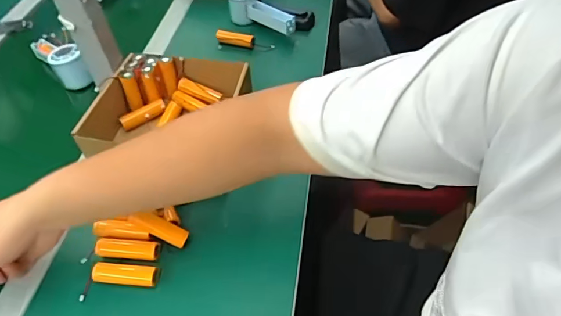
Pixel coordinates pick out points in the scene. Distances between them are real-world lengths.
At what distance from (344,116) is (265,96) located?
0.294 ft

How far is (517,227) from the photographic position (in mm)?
292

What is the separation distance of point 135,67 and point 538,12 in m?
0.53

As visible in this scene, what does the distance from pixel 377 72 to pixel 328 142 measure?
6.9cm

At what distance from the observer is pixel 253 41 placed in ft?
2.51

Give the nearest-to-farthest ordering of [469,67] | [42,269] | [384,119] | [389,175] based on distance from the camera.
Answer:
[469,67], [384,119], [389,175], [42,269]

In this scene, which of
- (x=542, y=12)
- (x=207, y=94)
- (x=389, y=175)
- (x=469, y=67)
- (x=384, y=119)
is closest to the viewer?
(x=542, y=12)

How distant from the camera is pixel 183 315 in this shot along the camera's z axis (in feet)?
1.65

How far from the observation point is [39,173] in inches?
38.00

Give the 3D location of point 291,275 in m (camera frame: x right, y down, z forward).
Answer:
(0.014, 0.149, 0.528)

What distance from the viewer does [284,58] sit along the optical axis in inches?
30.61

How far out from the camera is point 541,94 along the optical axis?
24.2 cm

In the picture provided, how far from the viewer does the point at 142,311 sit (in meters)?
0.49

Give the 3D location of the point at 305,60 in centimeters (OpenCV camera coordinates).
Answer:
(4.8, -18.5, 78.7)

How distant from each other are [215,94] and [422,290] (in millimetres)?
442

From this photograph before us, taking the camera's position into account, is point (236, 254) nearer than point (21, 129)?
Yes

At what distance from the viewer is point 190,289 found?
1.677ft

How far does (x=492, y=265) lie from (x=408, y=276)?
35.4 cm

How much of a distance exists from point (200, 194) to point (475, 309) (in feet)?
0.89

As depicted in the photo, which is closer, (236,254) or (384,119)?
(384,119)

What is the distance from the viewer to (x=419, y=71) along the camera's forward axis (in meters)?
0.31

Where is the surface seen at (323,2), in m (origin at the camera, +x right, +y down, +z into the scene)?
(0.097, -0.353, 0.945)
